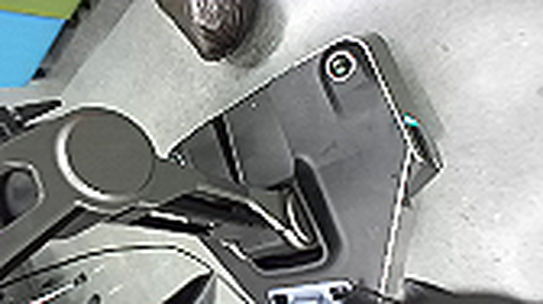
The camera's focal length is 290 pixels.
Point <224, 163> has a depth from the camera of 77 cm.
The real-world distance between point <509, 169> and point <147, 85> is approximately 128 cm.
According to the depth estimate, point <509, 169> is 69 cm from the camera.
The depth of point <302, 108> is 62 cm.
